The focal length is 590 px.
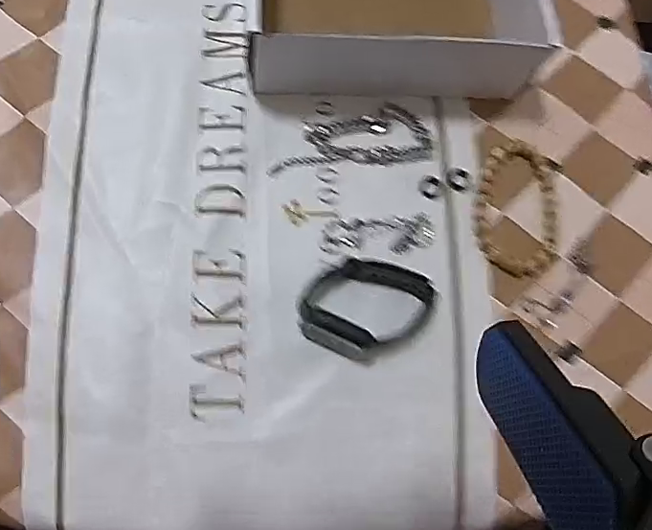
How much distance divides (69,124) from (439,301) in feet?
0.821

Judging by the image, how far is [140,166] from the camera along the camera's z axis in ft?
1.095

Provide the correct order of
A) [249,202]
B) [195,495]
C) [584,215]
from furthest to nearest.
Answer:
[584,215] → [249,202] → [195,495]

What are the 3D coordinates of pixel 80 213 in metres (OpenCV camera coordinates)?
(-0.143, -0.028, 0.323)

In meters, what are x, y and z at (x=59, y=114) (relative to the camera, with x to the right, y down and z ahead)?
(-0.166, -0.091, 0.332)

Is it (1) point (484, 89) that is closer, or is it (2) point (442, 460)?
(2) point (442, 460)

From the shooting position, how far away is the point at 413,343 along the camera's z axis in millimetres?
338

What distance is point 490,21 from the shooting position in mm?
383

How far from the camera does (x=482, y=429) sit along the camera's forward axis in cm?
33.3

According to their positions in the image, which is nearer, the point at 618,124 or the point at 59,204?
the point at 59,204

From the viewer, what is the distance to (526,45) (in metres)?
0.310

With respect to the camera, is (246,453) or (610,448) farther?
(246,453)

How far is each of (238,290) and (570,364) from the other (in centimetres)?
21.1

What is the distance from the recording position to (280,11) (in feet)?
1.197

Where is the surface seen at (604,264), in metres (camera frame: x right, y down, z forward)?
(0.187, 0.006, 0.363)

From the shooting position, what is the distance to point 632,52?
401mm

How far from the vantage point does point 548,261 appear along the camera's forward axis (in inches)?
14.07

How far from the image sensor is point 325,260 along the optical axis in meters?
0.340

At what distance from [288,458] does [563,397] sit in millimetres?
246

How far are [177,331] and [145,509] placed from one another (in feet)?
0.344

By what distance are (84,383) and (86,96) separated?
17.8cm

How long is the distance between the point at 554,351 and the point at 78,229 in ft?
0.978

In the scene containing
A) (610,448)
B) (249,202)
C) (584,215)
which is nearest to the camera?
(610,448)
